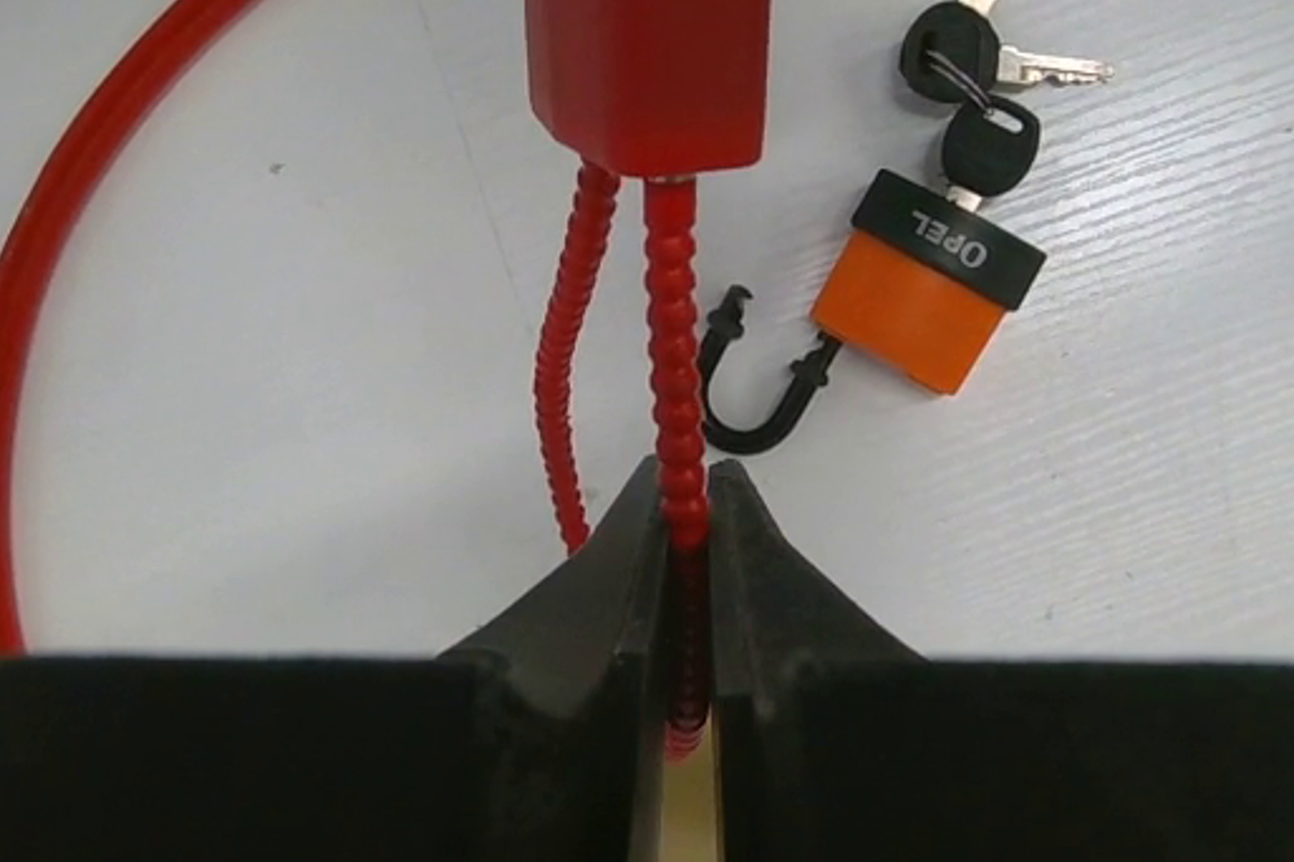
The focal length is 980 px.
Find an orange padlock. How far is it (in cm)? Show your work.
Pixel: (926, 278)
Edges: (884, 361), (965, 210)
Span in the image = sqrt((965 - 884)**2 + (361 - 210)**2) = 171 px
True span ~ 4.1 cm
Depth = focal length * true span / span in the image = 980 * 4.1 / 171 = 23.5 cm
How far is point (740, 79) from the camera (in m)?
0.09
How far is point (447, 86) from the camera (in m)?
0.27
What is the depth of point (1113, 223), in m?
0.25
